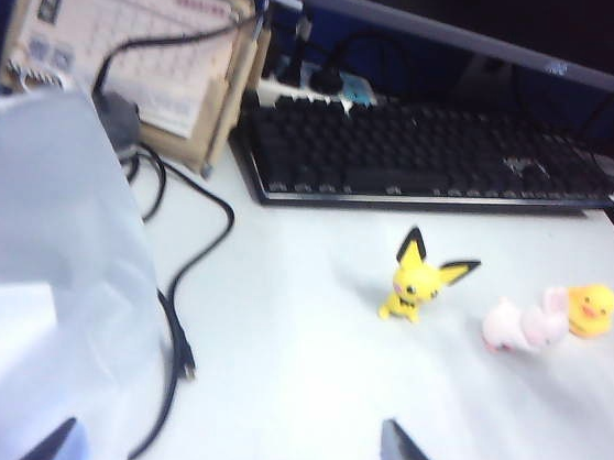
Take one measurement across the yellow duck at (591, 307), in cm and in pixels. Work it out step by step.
Actual size ≈ 4.3 cm
Opposite edges: (591, 285), (593, 336)
Apparent size = √((593 − 591)² + (336 − 285)²) = 51 px
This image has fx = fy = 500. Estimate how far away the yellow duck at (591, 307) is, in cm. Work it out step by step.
Distance = focal length × actual size / apparent size = 500 × 4.3 / 51 = 42.2 cm
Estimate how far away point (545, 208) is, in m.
0.549
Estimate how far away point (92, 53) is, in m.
0.413
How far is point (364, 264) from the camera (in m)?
0.413
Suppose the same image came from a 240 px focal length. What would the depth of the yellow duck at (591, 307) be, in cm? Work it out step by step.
Distance = focal length × actual size / apparent size = 240 × 4.3 / 51 = 20.2 cm
